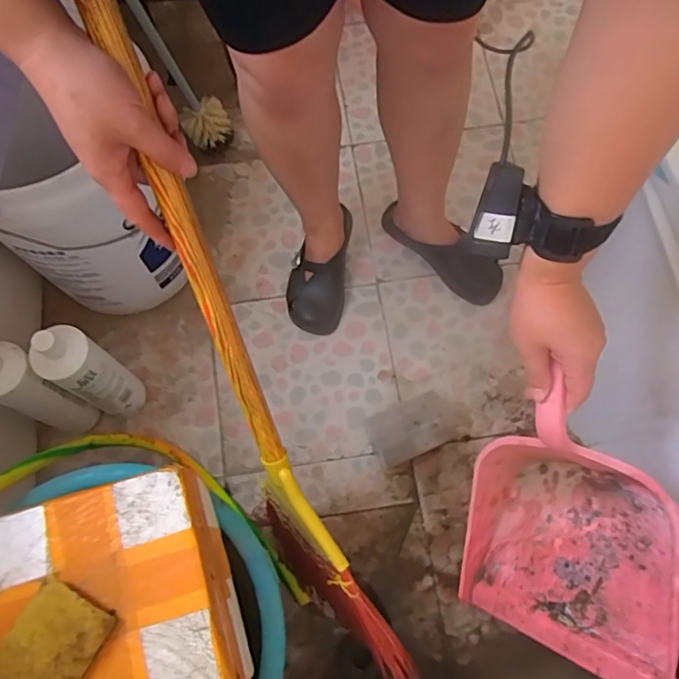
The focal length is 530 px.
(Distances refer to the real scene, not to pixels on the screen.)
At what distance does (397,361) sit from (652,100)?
628 mm

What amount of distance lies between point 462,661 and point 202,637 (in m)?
0.511

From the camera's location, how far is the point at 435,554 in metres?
0.804

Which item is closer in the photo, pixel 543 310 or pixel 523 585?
pixel 543 310

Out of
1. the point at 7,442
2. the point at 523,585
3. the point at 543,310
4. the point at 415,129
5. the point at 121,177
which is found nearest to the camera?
the point at 121,177

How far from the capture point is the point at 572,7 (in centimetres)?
117.8

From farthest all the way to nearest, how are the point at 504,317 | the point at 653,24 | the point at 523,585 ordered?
the point at 504,317 → the point at 523,585 → the point at 653,24

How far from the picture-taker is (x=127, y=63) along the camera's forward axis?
1.199ft

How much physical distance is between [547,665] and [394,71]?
32.59 inches

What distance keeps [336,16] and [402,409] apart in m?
0.528

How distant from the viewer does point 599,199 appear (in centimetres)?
37.2

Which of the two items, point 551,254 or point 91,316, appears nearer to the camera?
point 551,254

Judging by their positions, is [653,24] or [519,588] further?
[519,588]

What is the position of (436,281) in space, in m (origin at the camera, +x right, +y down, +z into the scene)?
(0.175, -0.102, 0.971)

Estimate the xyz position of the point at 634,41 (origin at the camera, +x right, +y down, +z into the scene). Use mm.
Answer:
(166, -166, 312)

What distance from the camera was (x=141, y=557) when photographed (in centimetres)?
41.8

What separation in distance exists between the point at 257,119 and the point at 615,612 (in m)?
0.684

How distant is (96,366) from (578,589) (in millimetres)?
646

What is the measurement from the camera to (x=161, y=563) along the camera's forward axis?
1.367ft

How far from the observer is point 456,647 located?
75.7cm

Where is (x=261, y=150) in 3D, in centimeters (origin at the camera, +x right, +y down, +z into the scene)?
(-10.1, -24.5, 71.5)

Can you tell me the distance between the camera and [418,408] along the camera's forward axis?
2.709 feet

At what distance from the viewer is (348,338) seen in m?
0.940
